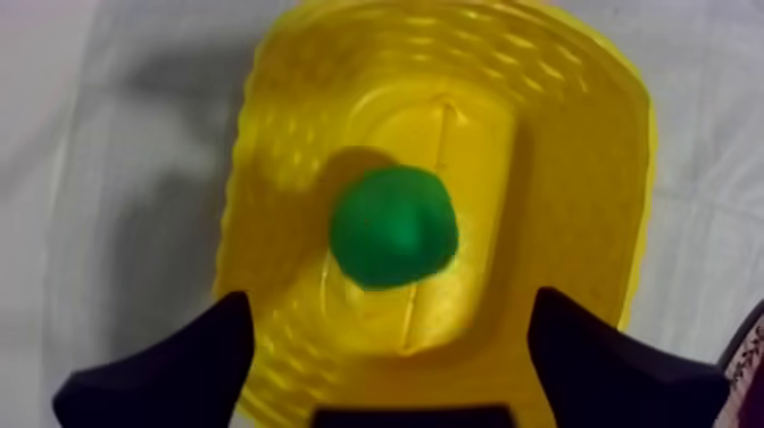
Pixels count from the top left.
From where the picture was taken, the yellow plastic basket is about 27 centimeters away.
